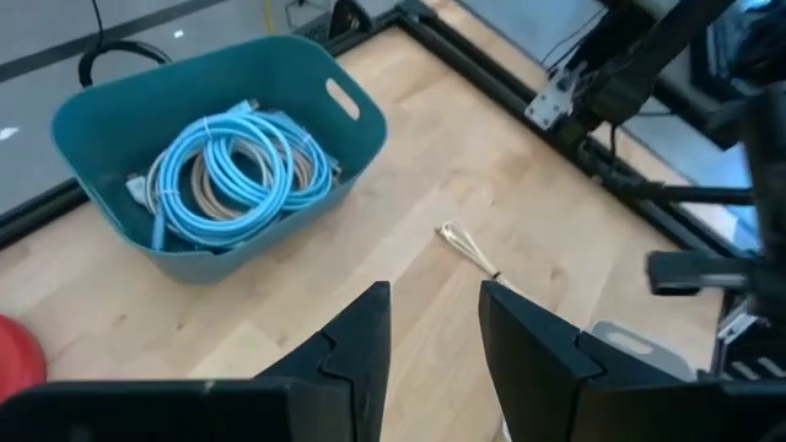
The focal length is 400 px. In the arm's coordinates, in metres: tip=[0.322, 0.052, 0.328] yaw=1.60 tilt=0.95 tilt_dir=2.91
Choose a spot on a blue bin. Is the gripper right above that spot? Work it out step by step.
Blue bin: at (118, 123)
Where the gripper would land: (290, 419)
Gap right in the picture ≈ -0.206 m
Gap up in the picture ≈ 0.242 m
Picture right, in the arm's axes = (cos(yaw), sin(yaw)) = (cos(1.60), sin(1.60)) = (-0.029, 1.000)
Picture up, in the arm's axes = (-sin(yaw), cos(yaw)) = (-1.000, -0.029)
Move = gap right * picture right + gap up * picture up = -0.206 * (-0.029, 1.000) + 0.242 * (-1.000, -0.029) = (-0.236, -0.213) m
Target = tip + move = (0.322, 0.052) + (-0.236, -0.213) = (0.086, -0.161) m
Length of the move = sqrt((-0.236)^2 + (-0.213)^2) = 0.318 m
Lined up (within 0.02 m)? 0.318 >= 0.02, so no
